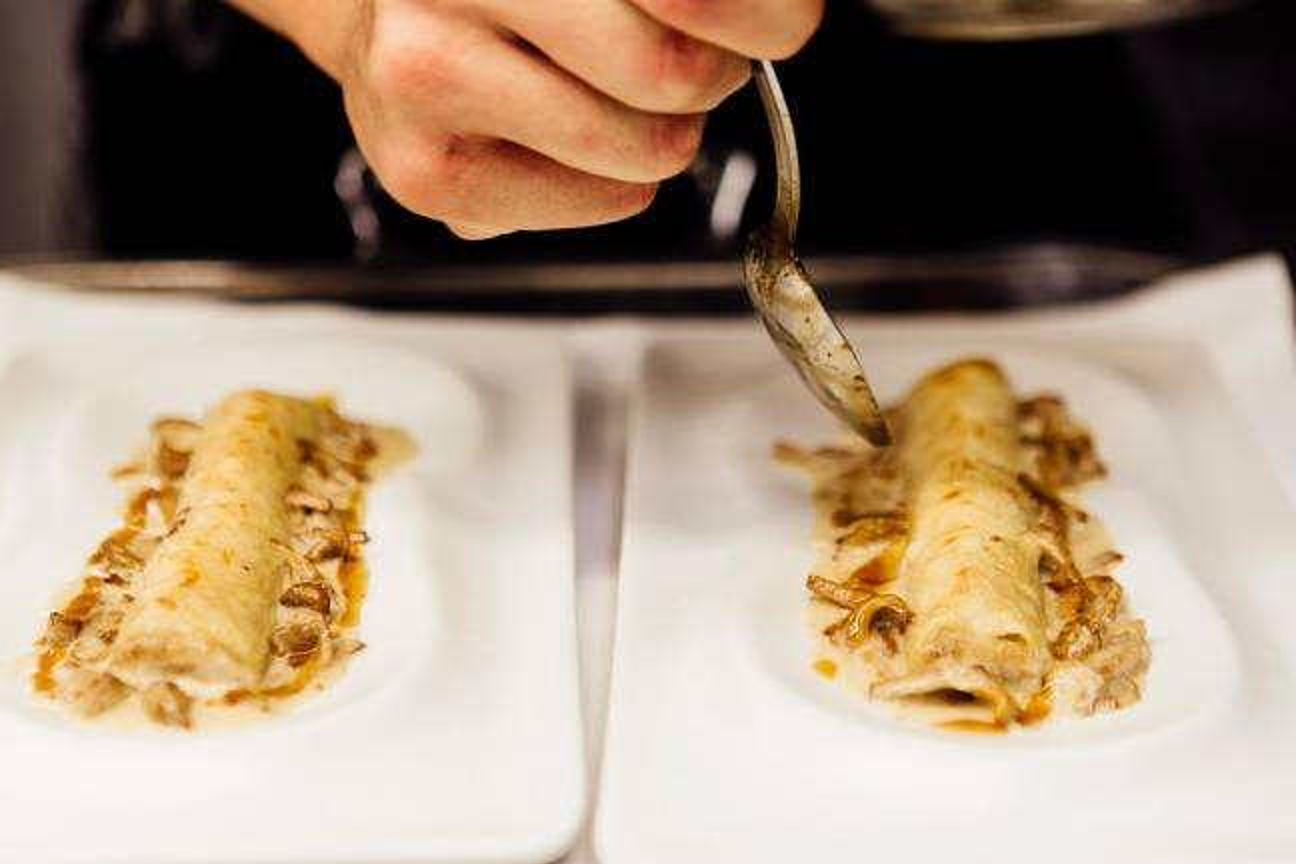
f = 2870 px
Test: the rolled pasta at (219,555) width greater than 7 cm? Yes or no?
No.
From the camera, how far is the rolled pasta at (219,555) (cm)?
About 80.7 cm.
